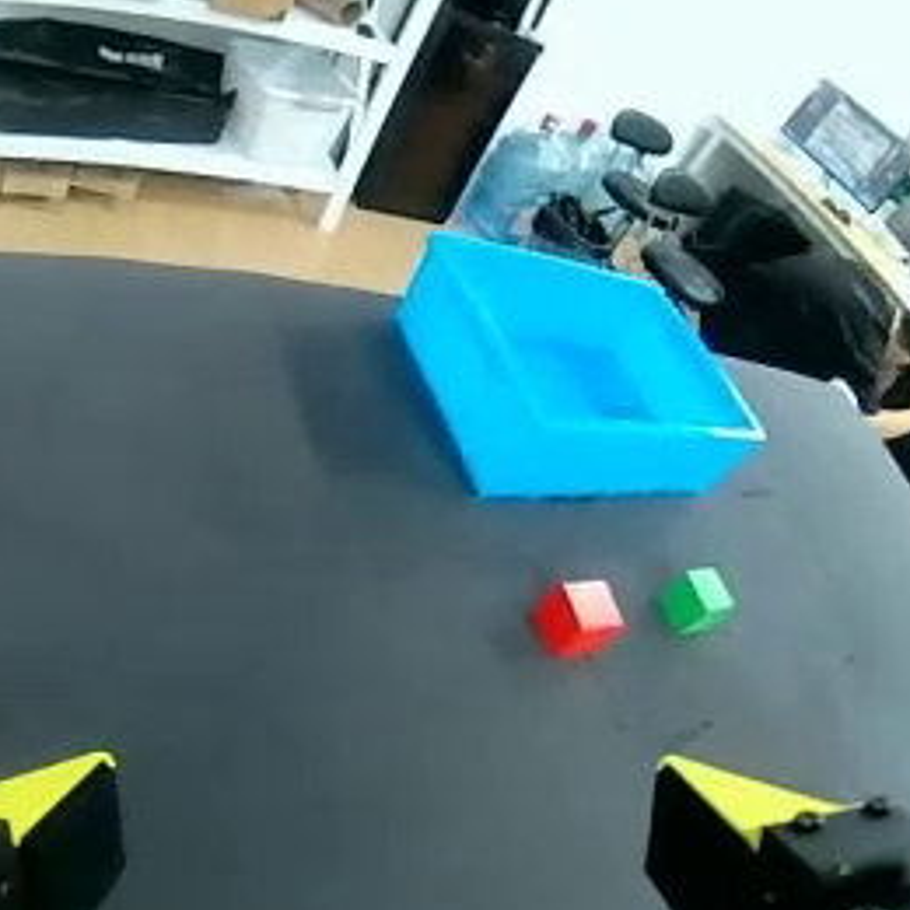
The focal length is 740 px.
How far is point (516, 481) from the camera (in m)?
0.42
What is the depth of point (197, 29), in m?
1.66
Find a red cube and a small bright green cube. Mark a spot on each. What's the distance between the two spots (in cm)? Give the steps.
Red cube: at (579, 614), depth ≈ 35.5 cm
Small bright green cube: at (694, 603), depth ≈ 40.5 cm
Offset in the image plane ≈ 8.6 cm
Depth offset = 40.5 - 35.5 = 5.0 cm
Total distance = sqrt(offset in the image plane^2 + depth offset^2) = sqrt(8.6^2 + 5.0^2) = 9.9 cm
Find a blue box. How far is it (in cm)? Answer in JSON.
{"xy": [572, 379], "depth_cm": 53.4}
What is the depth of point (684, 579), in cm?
41.2
